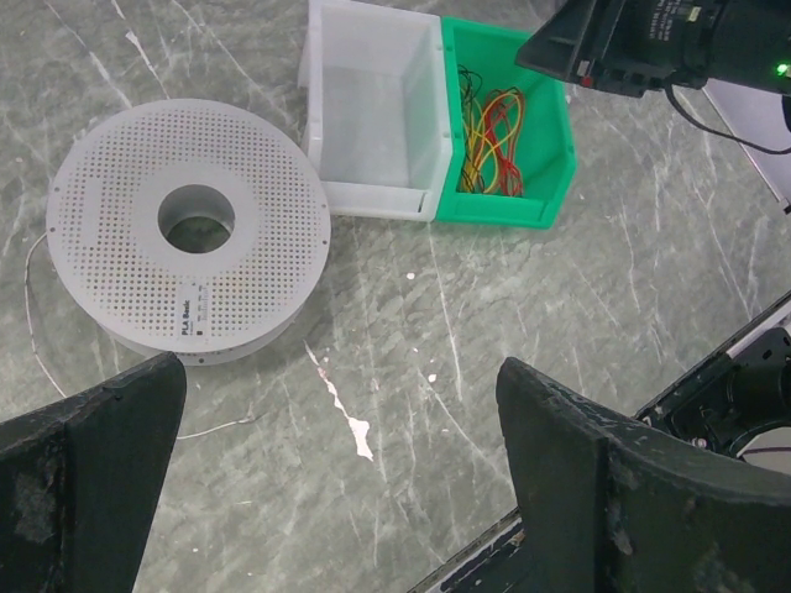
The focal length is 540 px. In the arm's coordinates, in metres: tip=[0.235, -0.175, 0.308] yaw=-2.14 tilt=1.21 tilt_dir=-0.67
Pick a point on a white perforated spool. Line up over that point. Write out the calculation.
White perforated spool: at (122, 235)
Where the gripper would land: (256, 429)
Offset right in the image ~ -0.108 m
Offset up in the image ~ 0.126 m
Image right, in the arm's axes = (cos(yaw), sin(yaw)) = (cos(-2.14), sin(-2.14)) = (-0.539, -0.842)
Image up, in the arm's axes = (-sin(yaw), cos(yaw)) = (0.842, -0.539)
Move = offset right * image right + offset up * image up = -0.108 * (-0.539, -0.842) + 0.126 * (0.842, -0.539) = (0.164, 0.023) m
Goal = tip + move = (0.235, -0.175) + (0.164, 0.023) = (0.399, -0.152) m
Distance to move = sqrt(0.164**2 + 0.023**2) = 0.166 m
Lined up before the move (within 0.02 m)? 0.166 >= 0.02, so no
